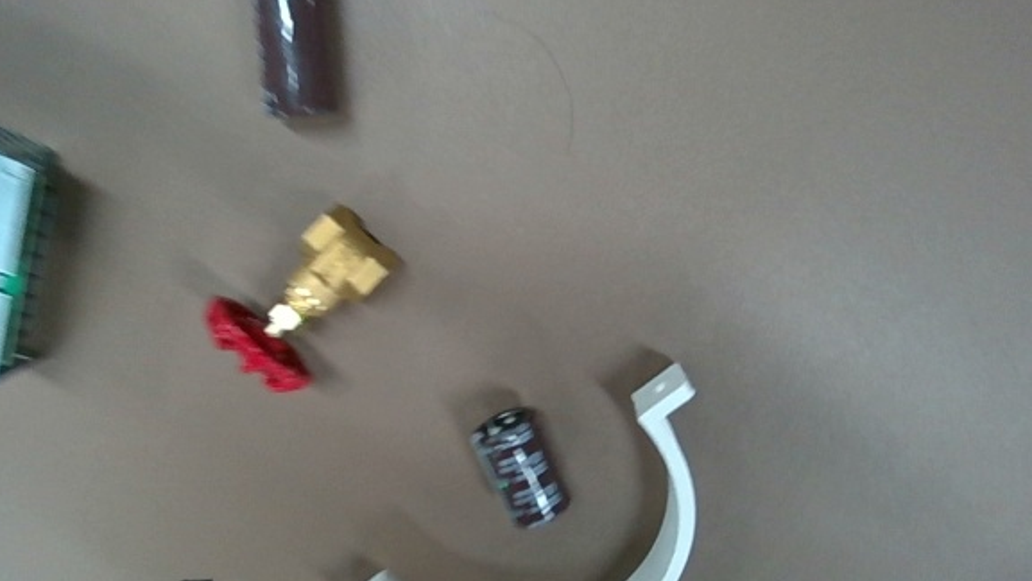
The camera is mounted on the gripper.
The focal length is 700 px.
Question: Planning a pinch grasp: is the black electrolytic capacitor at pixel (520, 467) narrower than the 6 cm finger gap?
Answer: yes

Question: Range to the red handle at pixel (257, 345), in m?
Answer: About 0.27 m.

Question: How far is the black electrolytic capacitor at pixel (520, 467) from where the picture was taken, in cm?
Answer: 30 cm or so.

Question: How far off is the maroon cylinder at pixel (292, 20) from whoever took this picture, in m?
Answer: Roughly 0.25 m from the viewpoint.

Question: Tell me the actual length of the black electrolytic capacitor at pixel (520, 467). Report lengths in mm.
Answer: Maybe 52 mm.

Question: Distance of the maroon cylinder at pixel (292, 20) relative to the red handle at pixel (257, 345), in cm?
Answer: Straight line: 12 cm.

